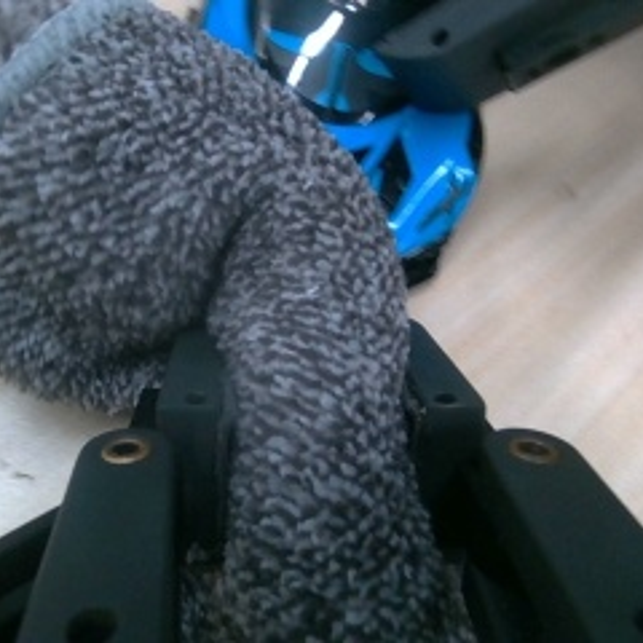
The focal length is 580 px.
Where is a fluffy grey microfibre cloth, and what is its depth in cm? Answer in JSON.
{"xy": [143, 204], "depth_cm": 7.4}
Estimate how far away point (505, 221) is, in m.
0.148
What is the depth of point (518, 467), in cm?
6.4
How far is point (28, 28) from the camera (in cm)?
7.5
